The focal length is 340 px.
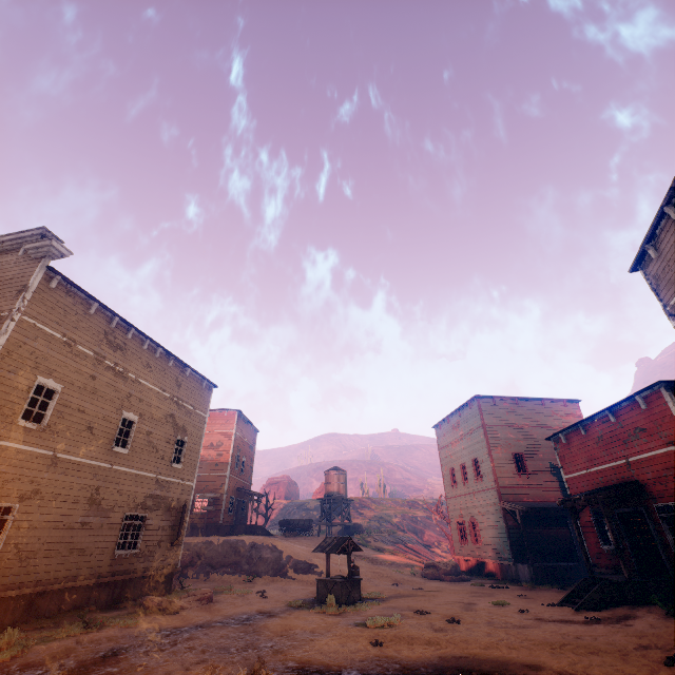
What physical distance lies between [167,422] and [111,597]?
24.3 ft

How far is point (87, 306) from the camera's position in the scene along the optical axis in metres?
14.1

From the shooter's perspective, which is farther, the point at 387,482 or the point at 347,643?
the point at 387,482

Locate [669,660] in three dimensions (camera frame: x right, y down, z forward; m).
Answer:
(6.90, 6.72, 7.02)

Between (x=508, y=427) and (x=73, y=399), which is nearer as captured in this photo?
(x=73, y=399)

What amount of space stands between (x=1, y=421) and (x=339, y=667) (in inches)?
475

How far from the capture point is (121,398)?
50.1 feet

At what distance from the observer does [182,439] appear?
62.5 ft

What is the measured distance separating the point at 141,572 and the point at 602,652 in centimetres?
1707

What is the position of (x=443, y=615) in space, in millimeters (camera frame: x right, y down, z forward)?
(3504, 9186, 11156)

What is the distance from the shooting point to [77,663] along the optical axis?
24.8 ft

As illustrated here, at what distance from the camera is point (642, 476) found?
13.2 meters

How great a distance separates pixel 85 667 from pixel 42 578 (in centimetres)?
597

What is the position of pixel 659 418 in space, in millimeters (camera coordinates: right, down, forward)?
(11844, 2966, 12406)

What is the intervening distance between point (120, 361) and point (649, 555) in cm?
2385

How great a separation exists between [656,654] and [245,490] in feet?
103

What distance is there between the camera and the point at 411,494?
74.9 metres

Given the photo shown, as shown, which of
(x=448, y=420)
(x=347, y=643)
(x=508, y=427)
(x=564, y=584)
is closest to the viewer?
(x=347, y=643)

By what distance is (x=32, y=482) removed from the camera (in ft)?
37.2

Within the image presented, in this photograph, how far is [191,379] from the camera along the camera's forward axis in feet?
67.0

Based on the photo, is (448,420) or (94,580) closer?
(94,580)

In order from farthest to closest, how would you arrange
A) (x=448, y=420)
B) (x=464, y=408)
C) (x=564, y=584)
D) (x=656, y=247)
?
(x=448, y=420) > (x=464, y=408) > (x=564, y=584) > (x=656, y=247)

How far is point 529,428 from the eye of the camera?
78.5 feet
